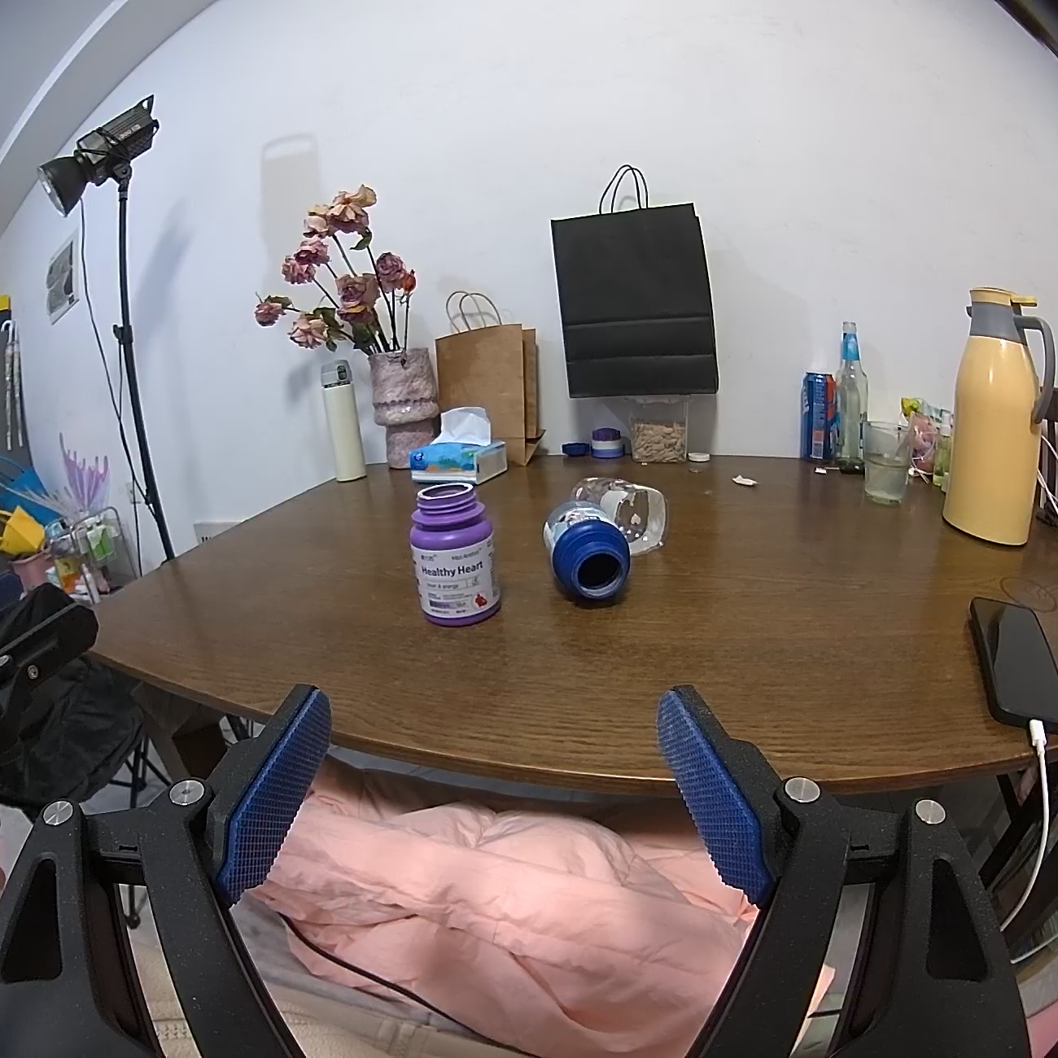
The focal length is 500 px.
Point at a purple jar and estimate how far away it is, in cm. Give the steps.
Location: (450, 523)
Opposite edges: (413, 559), (493, 549)
Size in the image = √((493 - 413)² + (559 - 549)²) = 81 px
Actual size ≈ 6.0 cm
Distance from the camera = focal length × actual size / size in the image = 500 × 6.0 / 81 = 37.0 cm
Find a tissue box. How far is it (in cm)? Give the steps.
Location: (445, 461)
Opposite edges: (409, 465), (506, 461)
Size in the image = √((506 - 409)² + (465 - 461)²) = 97 px
Actual size ≈ 16.5 cm
Distance from the camera = focal length × actual size / size in the image = 500 × 16.5 / 97 = 85.1 cm
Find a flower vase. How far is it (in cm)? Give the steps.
Location: (404, 395)
Opposite edges: (375, 412), (437, 405)
Size in the image = √((437 - 375)² + (412 - 405)²) = 62 px
Actual size ≈ 12.6 cm
Distance from the camera = focal length × actual size / size in the image = 500 × 12.6 / 62 = 101.6 cm
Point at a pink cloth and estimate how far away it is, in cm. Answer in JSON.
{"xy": [563, 934], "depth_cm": 18.5}
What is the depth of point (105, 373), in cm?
139.0
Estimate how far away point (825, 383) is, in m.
0.718
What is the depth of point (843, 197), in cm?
58.5
